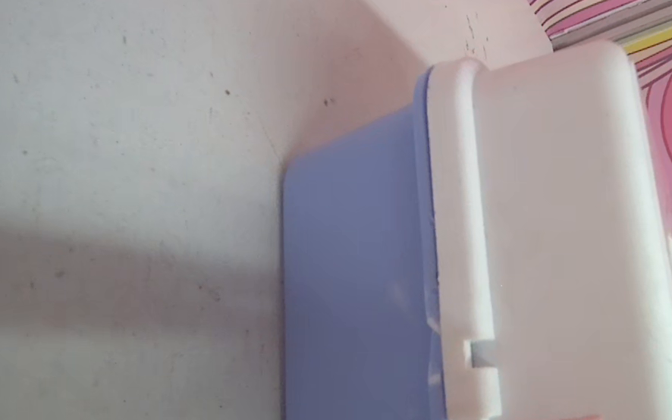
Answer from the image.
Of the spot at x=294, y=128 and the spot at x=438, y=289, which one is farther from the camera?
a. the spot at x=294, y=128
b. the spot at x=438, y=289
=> a. the spot at x=294, y=128
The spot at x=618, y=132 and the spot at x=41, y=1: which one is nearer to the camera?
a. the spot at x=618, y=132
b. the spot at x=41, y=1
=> a. the spot at x=618, y=132
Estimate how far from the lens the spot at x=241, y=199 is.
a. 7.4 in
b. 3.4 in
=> a. 7.4 in
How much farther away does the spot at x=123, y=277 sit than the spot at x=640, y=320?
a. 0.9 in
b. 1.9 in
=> b. 1.9 in
